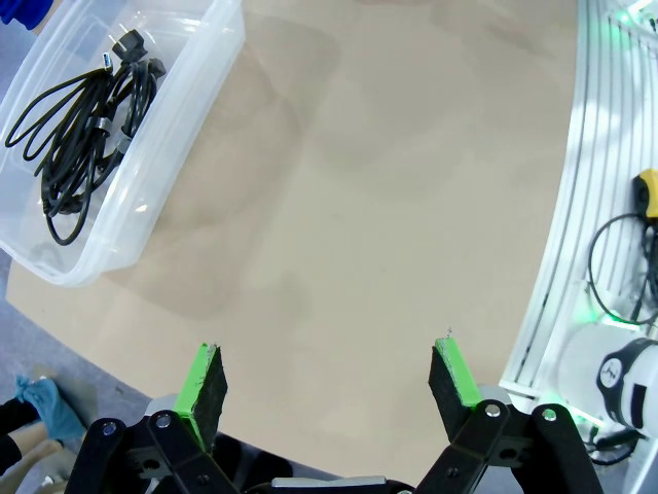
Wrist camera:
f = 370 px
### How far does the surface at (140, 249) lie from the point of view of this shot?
approximately 340 millimetres

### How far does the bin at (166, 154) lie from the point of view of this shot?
approximately 307 millimetres

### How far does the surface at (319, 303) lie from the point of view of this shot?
approximately 348 millimetres

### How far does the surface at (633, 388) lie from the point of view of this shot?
approximately 310 millimetres

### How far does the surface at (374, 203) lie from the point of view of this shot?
approximately 352 millimetres

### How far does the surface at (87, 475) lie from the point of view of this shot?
approximately 68 millimetres

